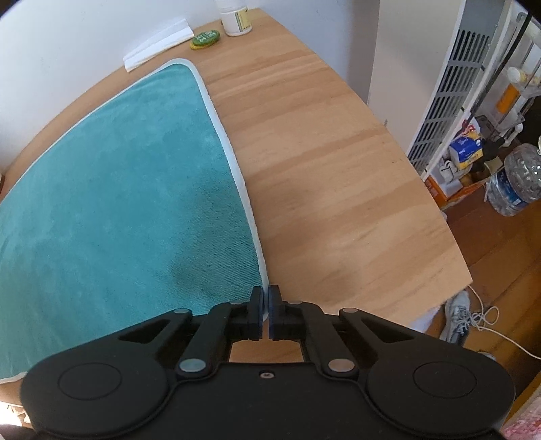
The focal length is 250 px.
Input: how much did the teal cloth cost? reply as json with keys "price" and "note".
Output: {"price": null, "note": "can't tell the price from the photo"}
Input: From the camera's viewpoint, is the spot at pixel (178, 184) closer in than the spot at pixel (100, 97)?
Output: Yes
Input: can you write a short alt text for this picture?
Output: a teal cloth with a white border lies on a wooden tabletop, with a black gripper in the foreground.
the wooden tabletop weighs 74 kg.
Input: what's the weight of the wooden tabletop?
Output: the wooden tabletop weighs 74 kg.
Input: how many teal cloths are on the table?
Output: there is one teal cloth on the table.
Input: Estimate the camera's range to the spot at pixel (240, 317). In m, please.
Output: 0.094 metres
